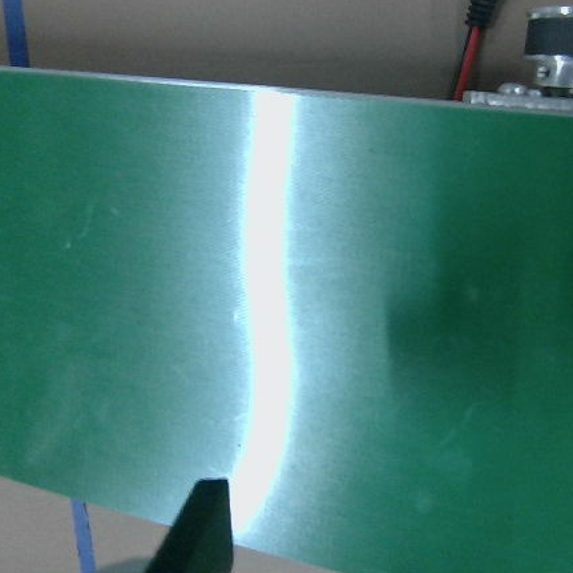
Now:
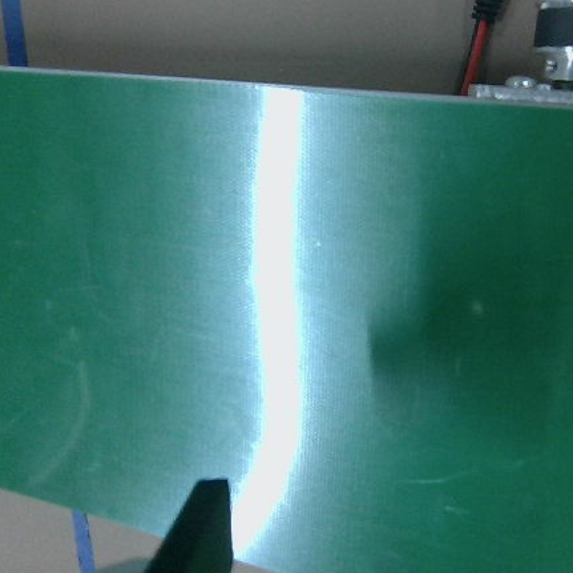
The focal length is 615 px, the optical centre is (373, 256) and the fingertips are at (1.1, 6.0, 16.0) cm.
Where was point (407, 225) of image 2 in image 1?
[403, 222]
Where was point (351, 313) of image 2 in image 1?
[345, 306]
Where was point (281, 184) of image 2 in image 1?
[276, 184]
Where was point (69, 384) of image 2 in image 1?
[61, 374]
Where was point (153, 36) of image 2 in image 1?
[151, 37]
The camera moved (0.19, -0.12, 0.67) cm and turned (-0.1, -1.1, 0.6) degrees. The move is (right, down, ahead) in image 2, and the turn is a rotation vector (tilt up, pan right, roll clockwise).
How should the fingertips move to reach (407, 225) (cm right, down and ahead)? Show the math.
Match in image 1: (403, 222)
Lens distortion: small
With the camera's turn undone = (403, 222) rotated by (0.1, 1.1, -0.6) degrees = (414, 221)
Shift in x = 414 - 407 = 7 px, too small to triangulate
Estimated depth ≈ 16.6 cm
Right of the camera = (x - centre x) · depth / focal length = (407 - 373) · 16.6 / 615 = 0.9 cm
Down from the camera = (y - centre y) · depth / focal length = (225 - 256) · 16.6 / 615 = -0.8 cm
From the fingertips = (right, down, depth) - fingertips = (0.9, -0.8, 16.6) - (1.1, 6.0, 16.0) = (-0.2, -6.8, 0.6) cm
Would closing now pinch that exact spot? no
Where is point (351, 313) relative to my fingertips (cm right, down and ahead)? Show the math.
Match in image 1: (345, 306)
Lens distortion: small
With the camera's turn undone = (345, 306) rotated by (0.1, 1.1, -0.6) degrees = (357, 305)
Shift in y = 305 - 313 = -8 px, too small to triangulate
Estimated depth ≈ 17.6 cm
Right of the camera = (x - centre x) · depth / focal length = (351 - 373) · 17.6 / 615 = -0.6 cm
Down from the camera = (y - centre y) · depth / focal length = (313 - 256) · 17.6 / 615 = 1.6 cm
From the fingertips = (right, down, depth) - fingertips = (-0.6, 1.6, 17.6) - (1.1, 6.0, 16.0) = (-1.7, -4.4, 1.6) cm
Would closing now pinch that exact spot? no
